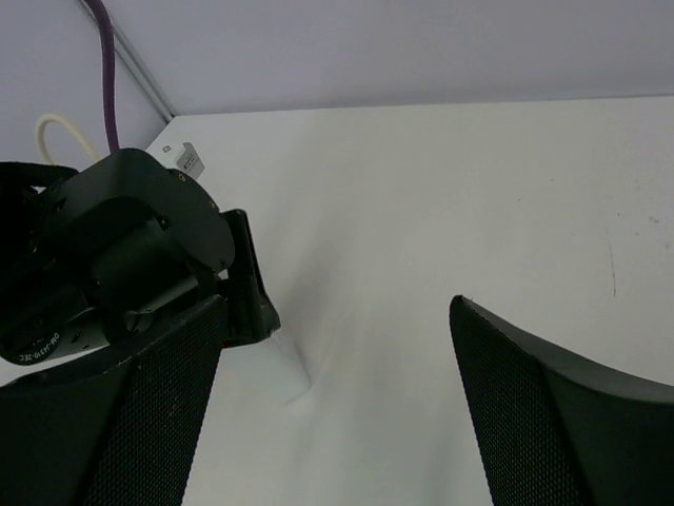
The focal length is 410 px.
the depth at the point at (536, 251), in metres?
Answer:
0.465 metres.
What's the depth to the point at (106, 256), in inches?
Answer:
7.1 inches.
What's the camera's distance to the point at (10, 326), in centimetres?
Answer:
18.9 centimetres.
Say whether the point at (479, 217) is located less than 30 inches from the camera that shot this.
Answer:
Yes.
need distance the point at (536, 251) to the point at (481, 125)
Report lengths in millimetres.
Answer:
244 millimetres.
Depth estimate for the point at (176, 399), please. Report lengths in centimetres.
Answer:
10.6 centimetres.
